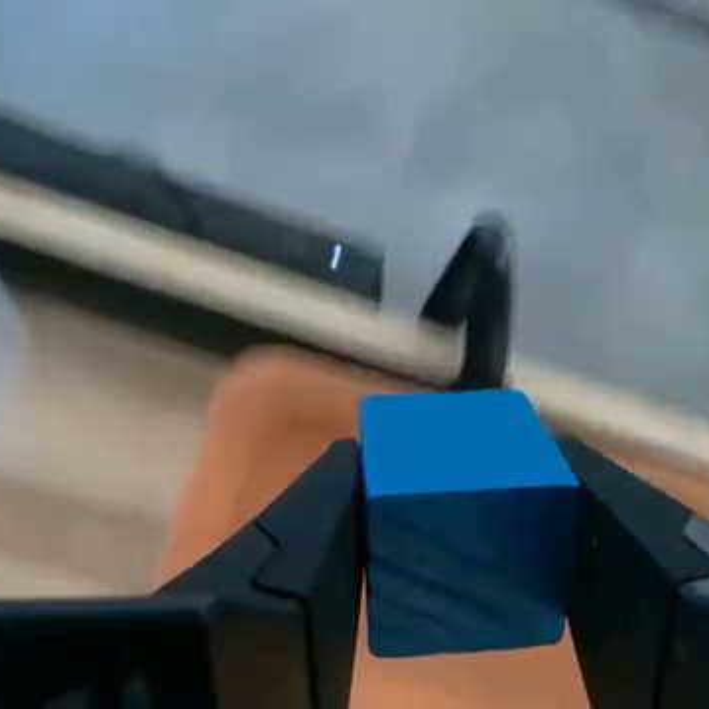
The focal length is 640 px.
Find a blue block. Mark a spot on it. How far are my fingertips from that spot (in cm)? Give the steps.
Where the fingertips would meet: pixel (454, 465), depth ≈ 10.9 cm
Blue block: pixel (471, 485), depth ≈ 8.5 cm
Forward = object depth - fingertip depth = 8.5 - 10.9 = -2.4 cm
Right of the fingertips ≈ 0.0 cm
Down from the fingertips ≈ -0.1 cm
Distance = sqrt(forward^2 + right^2 + down^2) = sqrt((-2.4)^2 + 0.0^2 + (-0.1)^2) = 2.4 cm
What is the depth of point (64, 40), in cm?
128.1
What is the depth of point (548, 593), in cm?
8.9
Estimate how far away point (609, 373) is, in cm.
125.5
